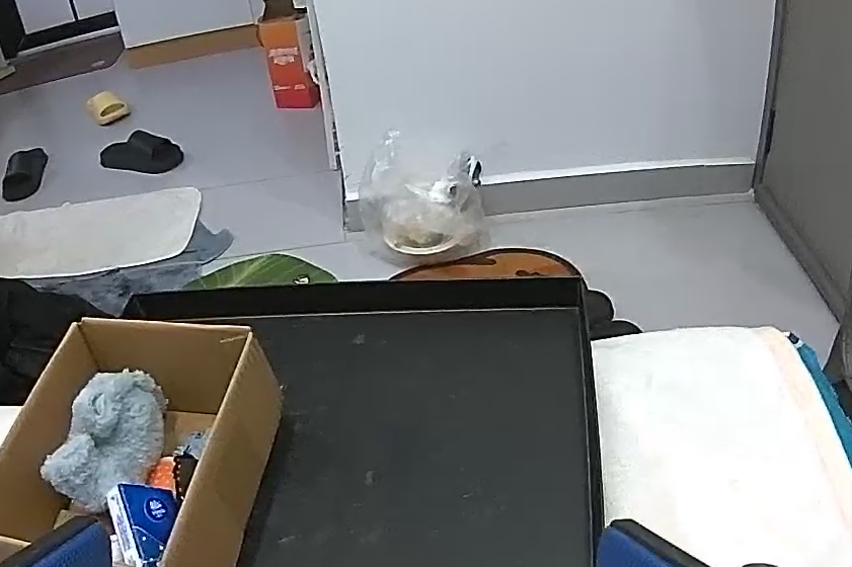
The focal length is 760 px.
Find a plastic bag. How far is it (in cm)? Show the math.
Position in the image: (418, 201)
Edges: (362, 184), (485, 221)
Span in the image = sqrt((485 - 362)^2 + (221 - 184)^2) = 128 px
Actual span: about 23.8 cm
Depth = focal length * actual span / span in the image = 760 * 23.8 / 128 = 141.3 cm
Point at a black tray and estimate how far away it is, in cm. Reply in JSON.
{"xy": [418, 553], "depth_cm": 46.4}
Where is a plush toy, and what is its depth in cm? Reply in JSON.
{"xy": [114, 439], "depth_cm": 46.9}
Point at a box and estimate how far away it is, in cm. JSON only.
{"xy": [294, 87], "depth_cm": 190.2}
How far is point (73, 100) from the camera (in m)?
2.275
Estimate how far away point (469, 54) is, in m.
1.266
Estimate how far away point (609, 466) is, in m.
0.474
